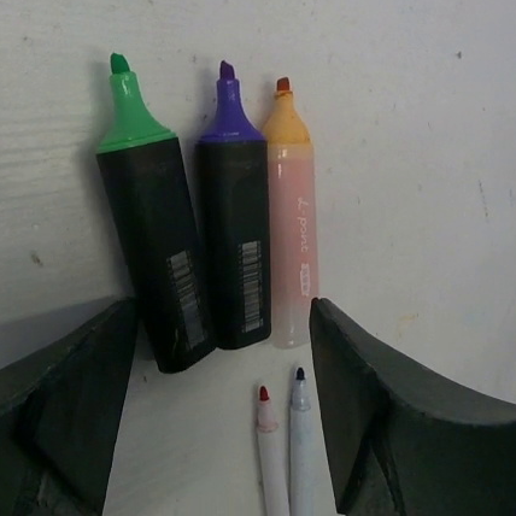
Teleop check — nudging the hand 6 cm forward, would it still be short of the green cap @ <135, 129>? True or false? False.
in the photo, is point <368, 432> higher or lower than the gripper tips Lower.
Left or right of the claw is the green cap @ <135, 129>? Left!
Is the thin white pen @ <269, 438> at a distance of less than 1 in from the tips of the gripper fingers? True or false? False.
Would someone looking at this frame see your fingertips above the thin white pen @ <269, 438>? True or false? True.
